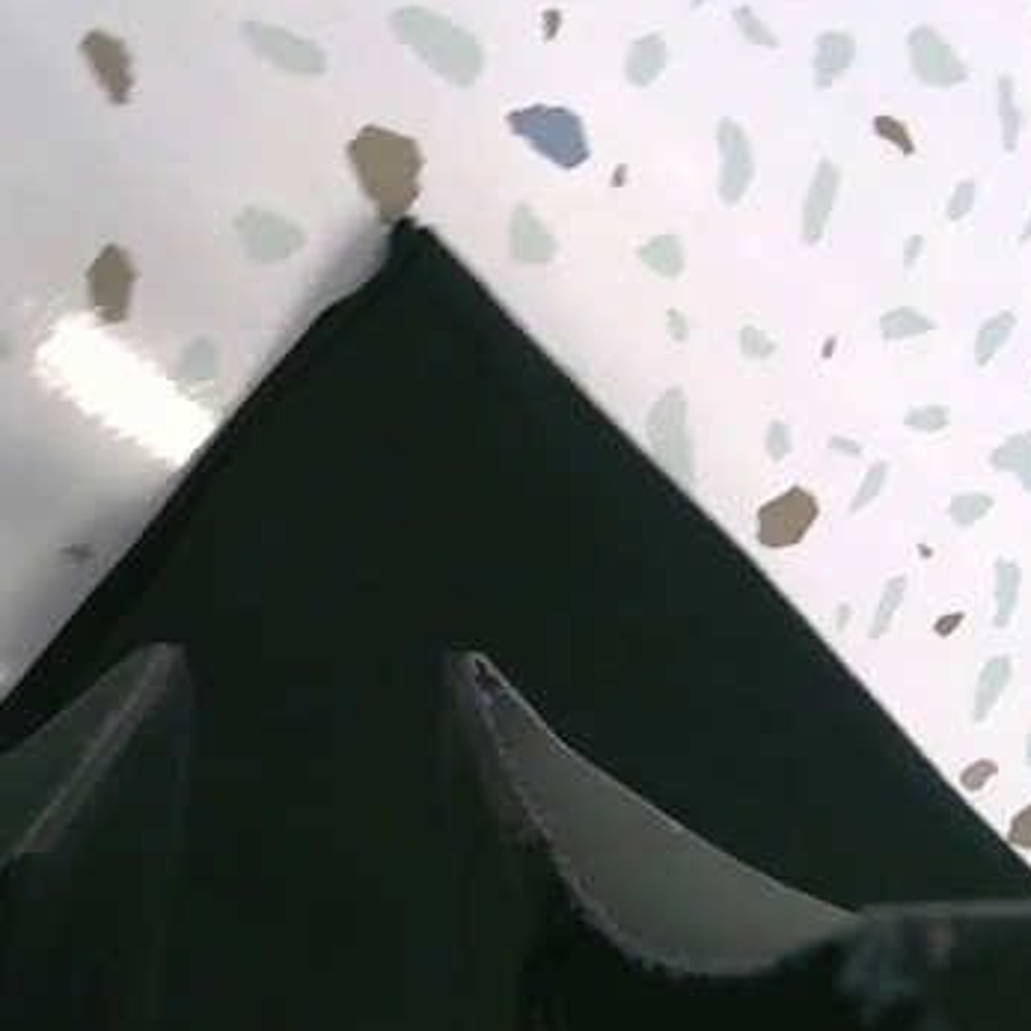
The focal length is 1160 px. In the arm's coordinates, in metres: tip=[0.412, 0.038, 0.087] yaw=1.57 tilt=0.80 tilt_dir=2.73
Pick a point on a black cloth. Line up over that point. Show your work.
Black cloth: at (411, 500)
Where the gripper would land: (170, 566)
Error right in the image ≈ 0.049 m
Error up in the image ≈ 0.010 m
Image right, in the arm's axes = (cos(yaw), sin(yaw)) = (cos(1.57), sin(1.57)) = (0.001, 1.000)
Image up, in the arm's axes = (-sin(yaw), cos(yaw)) = (-1.000, 0.001)
Move = error right * image right + error up * image up = 0.049 * (0.001, 1.000) + 0.010 * (-1.000, 0.001) = (-0.010, 0.049) m
Target = tip + move = (0.412, 0.038) + (-0.010, 0.049) = (0.402, 0.087) m
Length of the move = sqrt((-0.010)^2 + 0.049^2) = 0.050 m
Lined up before the move (within 0.02 m)? 0.050 >= 0.02, so no
